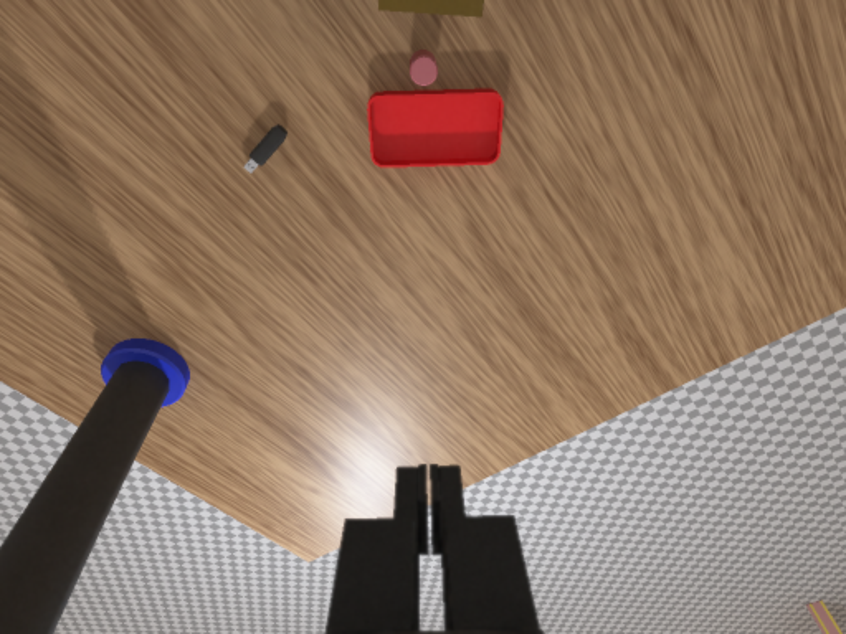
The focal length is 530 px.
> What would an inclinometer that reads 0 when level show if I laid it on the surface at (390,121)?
Around 0 deg.
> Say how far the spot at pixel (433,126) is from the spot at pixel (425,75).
Around 53mm.
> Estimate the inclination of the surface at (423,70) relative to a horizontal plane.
Around 0 deg.
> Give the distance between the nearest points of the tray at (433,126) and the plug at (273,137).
Around 70mm.
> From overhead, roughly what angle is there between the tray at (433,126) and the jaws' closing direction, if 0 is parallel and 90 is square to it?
Around 0 deg.
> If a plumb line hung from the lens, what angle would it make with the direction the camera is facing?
Around 36 deg.
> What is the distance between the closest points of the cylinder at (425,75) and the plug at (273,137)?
Around 117mm.
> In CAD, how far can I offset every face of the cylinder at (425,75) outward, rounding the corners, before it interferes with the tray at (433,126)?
Around 9mm.
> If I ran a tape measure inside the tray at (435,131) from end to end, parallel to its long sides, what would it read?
Around 108mm.
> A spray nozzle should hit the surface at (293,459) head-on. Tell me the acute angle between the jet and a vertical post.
Around 0 deg.
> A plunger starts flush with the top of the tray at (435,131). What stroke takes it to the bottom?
Around 12mm.
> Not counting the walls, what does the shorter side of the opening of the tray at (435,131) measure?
Around 56mm.
